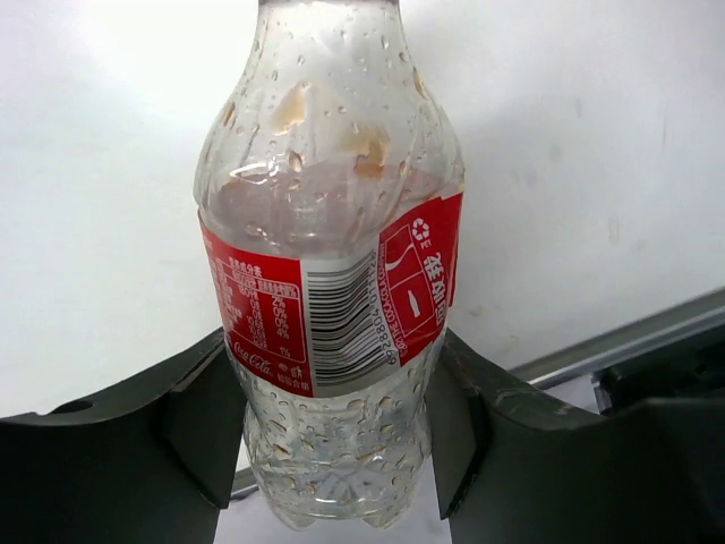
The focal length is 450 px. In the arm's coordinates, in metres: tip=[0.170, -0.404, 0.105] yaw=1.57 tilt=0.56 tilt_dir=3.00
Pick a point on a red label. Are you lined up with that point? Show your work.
Red label: at (318, 328)
Spot straight below the gripper: (338, 326)
Offset right in the picture ≈ -0.006 m
Offset up in the picture ≈ 0.023 m
Picture right, in the arm's axes = (cos(yaw), sin(yaw)) = (cos(1.57), sin(1.57)) = (0.001, 1.000)
Picture up, in the arm's axes = (-sin(yaw), cos(yaw)) = (-1.000, 0.001)
Move = offset right × picture right + offset up × picture up = -0.006 × (0.001, 1.000) + 0.023 × (-1.000, 0.001) = (-0.023, -0.006) m
Target = tip + move = (0.170, -0.404) + (-0.023, -0.006) = (0.147, -0.410) m
Distance to move = √((-0.023)² + (-0.006)²) = 0.024 m
Lined up (within 0.02 m)? 0.024 ≥ 0.02, so no
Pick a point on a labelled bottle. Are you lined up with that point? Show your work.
Labelled bottle: at (329, 187)
Spot straight below the gripper: (338, 326)
Offset right in the picture ≈ -0.003 m
Offset up in the picture ≈ 0.052 m
Picture right, in the arm's axes = (cos(yaw), sin(yaw)) = (cos(1.57), sin(1.57)) = (0.001, 1.000)
Picture up, in the arm's axes = (-sin(yaw), cos(yaw)) = (-1.000, 0.001)
Move = offset right × picture right + offset up × picture up = -0.003 × (0.001, 1.000) + 0.052 × (-1.000, 0.001) = (-0.052, -0.003) m
Target = tip + move = (0.170, -0.404) + (-0.052, -0.003) = (0.118, -0.407) m
Distance to move = √((-0.052)² + (-0.003)²) = 0.052 m
Lined up (within 0.02 m)? 0.052 ≥ 0.02, so no
